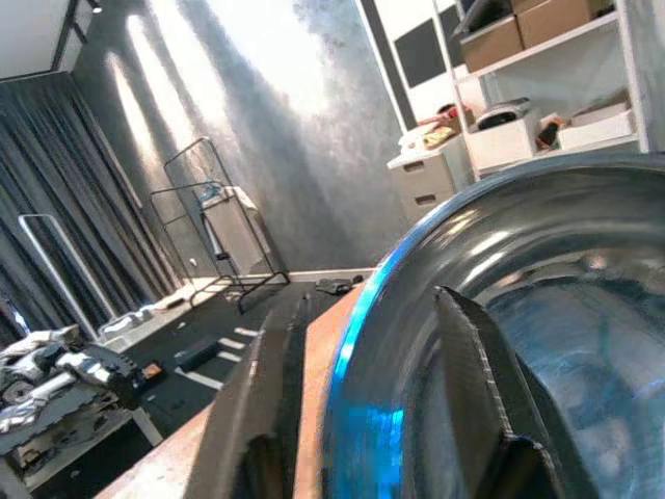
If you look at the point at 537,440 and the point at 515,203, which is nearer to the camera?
the point at 537,440

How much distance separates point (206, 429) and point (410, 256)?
3.66 inches

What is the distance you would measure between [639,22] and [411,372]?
161.3 centimetres

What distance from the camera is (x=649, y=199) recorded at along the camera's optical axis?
0.139 metres

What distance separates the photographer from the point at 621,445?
122 millimetres

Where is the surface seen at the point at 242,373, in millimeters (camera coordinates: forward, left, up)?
(76, 17, -23)

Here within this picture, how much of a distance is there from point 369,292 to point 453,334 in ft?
0.147

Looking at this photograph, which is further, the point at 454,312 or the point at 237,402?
the point at 454,312

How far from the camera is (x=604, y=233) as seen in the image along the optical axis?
0.147 metres

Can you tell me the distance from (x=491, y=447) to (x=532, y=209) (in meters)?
0.105

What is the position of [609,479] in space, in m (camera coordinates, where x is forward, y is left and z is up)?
(0.117, -0.076, -0.064)

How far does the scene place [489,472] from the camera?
6.8 cm

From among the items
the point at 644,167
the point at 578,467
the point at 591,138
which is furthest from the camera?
the point at 591,138

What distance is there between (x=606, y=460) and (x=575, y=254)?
6.7 centimetres

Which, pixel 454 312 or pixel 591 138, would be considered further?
pixel 591 138

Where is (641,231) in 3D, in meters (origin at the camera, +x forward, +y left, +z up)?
(0.142, -0.103, 0.006)

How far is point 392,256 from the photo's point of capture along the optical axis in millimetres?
143

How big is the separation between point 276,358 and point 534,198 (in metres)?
0.114

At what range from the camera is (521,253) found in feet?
0.503

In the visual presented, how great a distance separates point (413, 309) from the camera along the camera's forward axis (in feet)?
0.477

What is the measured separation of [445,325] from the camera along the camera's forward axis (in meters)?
0.100

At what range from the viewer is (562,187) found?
146 millimetres

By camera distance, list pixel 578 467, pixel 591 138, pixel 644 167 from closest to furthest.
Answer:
pixel 578 467, pixel 644 167, pixel 591 138
